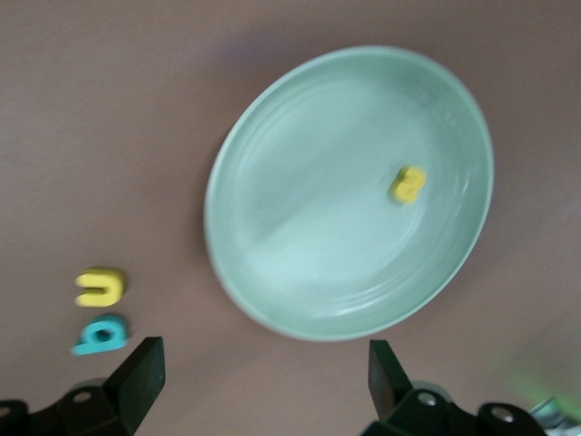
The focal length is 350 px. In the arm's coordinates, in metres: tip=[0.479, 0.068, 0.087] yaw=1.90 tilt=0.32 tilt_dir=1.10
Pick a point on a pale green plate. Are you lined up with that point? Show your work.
Pale green plate: at (300, 272)
Where the gripper would land: (248, 269)
Gap right in the image ≈ 0.038 m
Gap up in the image ≈ -0.012 m
Image right, in the arm's axes = (cos(yaw), sin(yaw)) = (cos(1.90), sin(1.90)) = (-0.323, 0.946)
Image up, in the arm's axes = (-sin(yaw), cos(yaw)) = (-0.946, -0.323)
Move = gap right × image right + gap up × image up = 0.038 × (-0.323, 0.946) + (-0.012) × (-0.946, -0.323) = (-0.001, 0.040) m
Target = tip + move = (0.479, 0.068) + (-0.001, 0.040) = (0.478, 0.108) m
Distance to move = √((-0.001)² + 0.040²) = 0.040 m
Lined up (within 0.02 m)? 0.040 ≥ 0.02, so no
